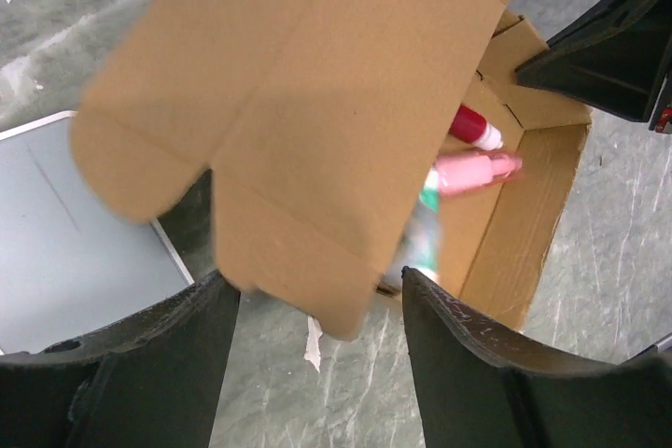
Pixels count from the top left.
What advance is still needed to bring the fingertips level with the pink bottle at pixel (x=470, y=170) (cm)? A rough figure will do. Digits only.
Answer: 11
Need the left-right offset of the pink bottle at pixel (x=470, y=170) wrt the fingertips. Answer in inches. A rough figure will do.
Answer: 4 to the right
